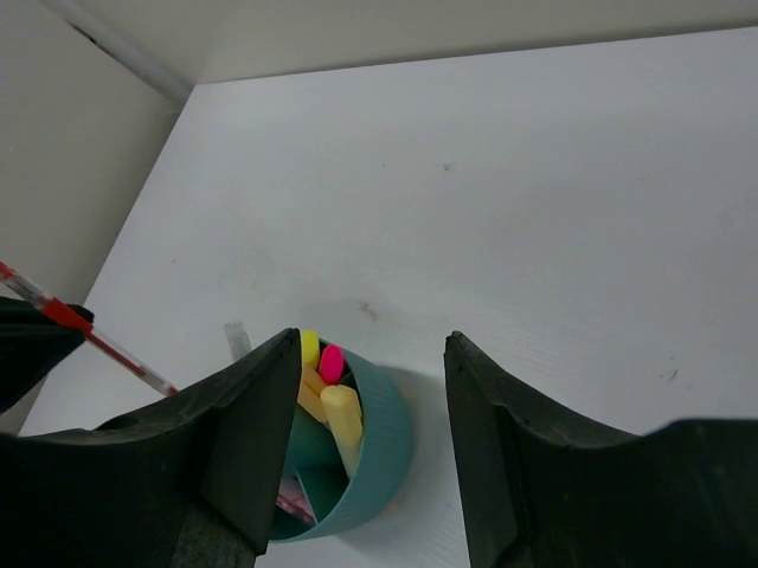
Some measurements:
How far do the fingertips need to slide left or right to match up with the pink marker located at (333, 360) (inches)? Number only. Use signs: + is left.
1.3

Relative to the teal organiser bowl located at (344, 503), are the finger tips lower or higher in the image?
Higher.

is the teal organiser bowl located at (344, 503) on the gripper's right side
No.

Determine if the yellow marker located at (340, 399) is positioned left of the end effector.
Yes.

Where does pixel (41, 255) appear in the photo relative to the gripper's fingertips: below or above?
Above.

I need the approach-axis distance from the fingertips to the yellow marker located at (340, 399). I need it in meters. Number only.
0.051

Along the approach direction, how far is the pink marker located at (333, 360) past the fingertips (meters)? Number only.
0.086

